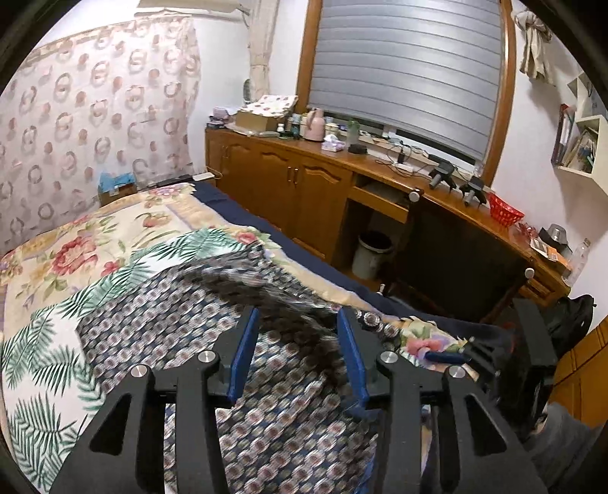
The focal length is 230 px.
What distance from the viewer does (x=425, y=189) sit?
3.235ft

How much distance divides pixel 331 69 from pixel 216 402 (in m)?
1.916

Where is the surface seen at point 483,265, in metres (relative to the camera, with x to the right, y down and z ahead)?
(0.549, 0.028, 0.532)

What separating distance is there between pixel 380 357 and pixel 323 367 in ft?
0.551

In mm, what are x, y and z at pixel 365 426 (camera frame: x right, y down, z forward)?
(66, 164, 176)

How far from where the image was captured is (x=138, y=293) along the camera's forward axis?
235 millimetres

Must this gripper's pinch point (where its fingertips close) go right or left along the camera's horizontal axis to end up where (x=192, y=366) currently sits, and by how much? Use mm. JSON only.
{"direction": "left", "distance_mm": 35}

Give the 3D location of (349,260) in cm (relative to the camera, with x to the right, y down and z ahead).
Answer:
(37.0, 3.2, 163.4)

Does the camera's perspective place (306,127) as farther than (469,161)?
Yes

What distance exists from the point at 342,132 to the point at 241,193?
90.7 centimetres

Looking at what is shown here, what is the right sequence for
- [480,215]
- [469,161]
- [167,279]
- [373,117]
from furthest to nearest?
[373,117]
[469,161]
[480,215]
[167,279]

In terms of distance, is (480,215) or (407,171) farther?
(407,171)

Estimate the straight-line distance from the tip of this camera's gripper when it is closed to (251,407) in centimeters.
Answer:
12.7

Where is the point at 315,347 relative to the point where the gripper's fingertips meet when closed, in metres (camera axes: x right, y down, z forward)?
(0.019, 0.060, 0.101)

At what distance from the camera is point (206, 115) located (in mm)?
1699

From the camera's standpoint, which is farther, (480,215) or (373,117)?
(373,117)

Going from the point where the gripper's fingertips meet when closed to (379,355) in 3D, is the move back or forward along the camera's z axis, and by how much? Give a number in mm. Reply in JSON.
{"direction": "back", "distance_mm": 56}

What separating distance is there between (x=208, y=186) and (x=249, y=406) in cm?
130.8

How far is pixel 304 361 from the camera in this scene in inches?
8.84

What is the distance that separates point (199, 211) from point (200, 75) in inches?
55.62

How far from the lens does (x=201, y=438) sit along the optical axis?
0.042m

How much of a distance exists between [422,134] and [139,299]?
1.581 m

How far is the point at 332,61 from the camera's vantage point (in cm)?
127.1

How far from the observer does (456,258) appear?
0.611 metres

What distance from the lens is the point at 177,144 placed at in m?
1.622

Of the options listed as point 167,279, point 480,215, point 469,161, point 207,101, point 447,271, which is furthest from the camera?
point 207,101

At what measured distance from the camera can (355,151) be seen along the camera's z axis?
1370 millimetres
